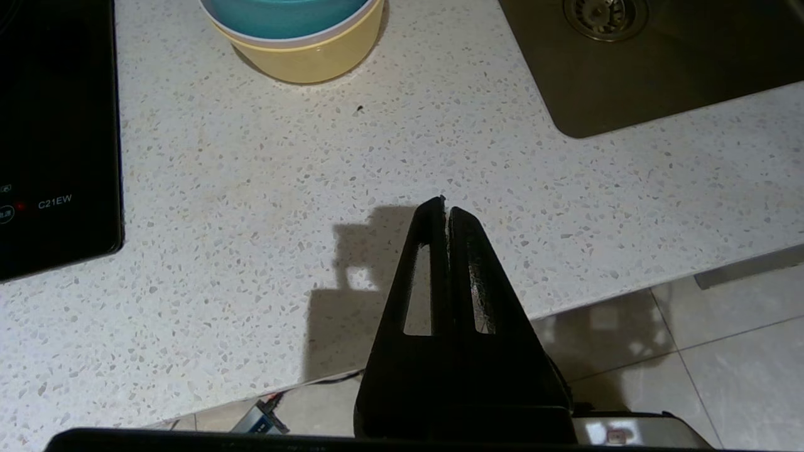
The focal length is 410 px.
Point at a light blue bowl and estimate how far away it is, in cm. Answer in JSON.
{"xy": [272, 19], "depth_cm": 24.5}
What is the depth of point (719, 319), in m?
1.028
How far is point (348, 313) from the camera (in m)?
0.237
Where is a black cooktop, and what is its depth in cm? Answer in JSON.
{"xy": [59, 148], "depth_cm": 27.6}
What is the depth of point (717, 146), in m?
0.257
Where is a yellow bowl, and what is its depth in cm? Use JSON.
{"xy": [314, 63], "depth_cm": 26.5}
